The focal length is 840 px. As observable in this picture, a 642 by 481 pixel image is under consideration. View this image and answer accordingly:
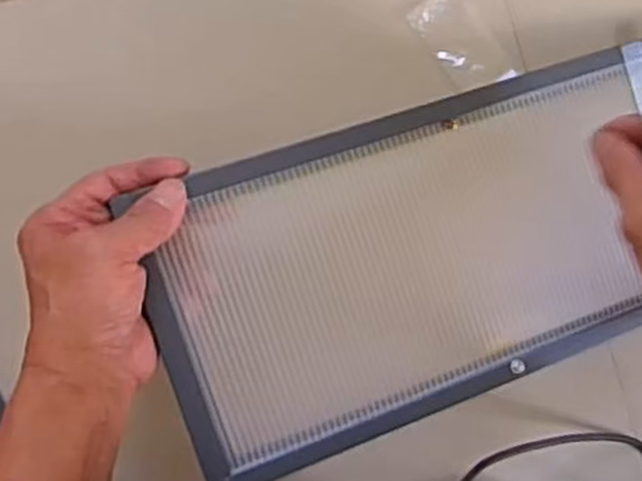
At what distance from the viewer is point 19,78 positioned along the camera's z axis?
0.523 metres

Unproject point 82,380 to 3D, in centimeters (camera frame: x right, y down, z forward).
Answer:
(-10.8, 6.5, 40.9)

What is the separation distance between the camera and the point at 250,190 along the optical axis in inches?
18.66

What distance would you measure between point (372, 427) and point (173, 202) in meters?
0.168

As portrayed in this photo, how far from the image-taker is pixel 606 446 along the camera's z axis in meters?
0.518

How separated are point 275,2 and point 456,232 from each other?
0.181 m

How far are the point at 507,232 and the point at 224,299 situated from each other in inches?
6.58

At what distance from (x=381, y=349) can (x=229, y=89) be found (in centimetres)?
18.9

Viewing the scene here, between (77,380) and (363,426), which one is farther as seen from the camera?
(363,426)

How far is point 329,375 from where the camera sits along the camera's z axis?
484 millimetres

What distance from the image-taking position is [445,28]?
521 mm

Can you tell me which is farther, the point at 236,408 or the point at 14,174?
the point at 14,174

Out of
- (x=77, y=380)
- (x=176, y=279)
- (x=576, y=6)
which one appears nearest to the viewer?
(x=77, y=380)

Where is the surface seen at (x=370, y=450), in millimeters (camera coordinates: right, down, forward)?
(32, 134, 537)

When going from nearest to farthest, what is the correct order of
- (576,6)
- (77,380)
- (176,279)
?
(77,380)
(176,279)
(576,6)

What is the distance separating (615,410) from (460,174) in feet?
0.625

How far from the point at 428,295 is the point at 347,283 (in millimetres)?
48

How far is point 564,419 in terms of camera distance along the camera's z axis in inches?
20.96

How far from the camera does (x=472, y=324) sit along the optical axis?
490 millimetres

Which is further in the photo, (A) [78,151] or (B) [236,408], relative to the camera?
(A) [78,151]

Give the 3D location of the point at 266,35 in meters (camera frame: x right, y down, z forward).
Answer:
(-0.033, -0.128, 0.532)

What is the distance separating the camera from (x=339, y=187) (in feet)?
1.595

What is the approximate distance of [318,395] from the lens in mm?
481
